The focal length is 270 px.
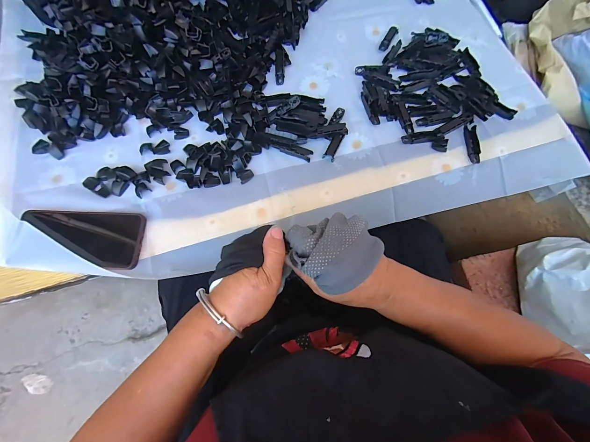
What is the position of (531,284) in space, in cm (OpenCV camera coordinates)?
(39.4, 10.6, 44.4)

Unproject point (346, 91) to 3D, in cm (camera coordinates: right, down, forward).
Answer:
(8.6, -21.9, 45.0)

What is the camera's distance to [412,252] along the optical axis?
41.6cm

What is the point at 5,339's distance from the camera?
734 millimetres

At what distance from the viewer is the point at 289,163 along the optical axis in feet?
1.348

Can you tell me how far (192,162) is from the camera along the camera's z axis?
40.2 centimetres

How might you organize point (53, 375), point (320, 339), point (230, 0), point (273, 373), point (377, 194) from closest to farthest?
point (273, 373), point (320, 339), point (377, 194), point (230, 0), point (53, 375)

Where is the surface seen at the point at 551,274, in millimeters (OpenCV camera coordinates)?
(408, 86, 424)

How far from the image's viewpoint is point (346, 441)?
17.5 centimetres

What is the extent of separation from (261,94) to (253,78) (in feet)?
0.088

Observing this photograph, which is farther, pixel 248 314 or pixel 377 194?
pixel 377 194

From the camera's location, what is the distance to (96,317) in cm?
77.3

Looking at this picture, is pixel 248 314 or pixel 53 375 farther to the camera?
pixel 53 375

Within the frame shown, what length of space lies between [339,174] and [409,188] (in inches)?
4.32

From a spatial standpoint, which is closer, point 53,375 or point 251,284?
point 251,284

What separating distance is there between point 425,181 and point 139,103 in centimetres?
46.9

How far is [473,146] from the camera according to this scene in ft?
1.350

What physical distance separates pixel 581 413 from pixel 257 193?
369mm

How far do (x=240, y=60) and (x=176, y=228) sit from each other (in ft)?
0.972

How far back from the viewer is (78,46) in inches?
16.07

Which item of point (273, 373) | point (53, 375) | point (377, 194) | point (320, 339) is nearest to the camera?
point (273, 373)

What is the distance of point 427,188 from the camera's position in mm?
411

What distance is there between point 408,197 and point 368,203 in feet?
0.220
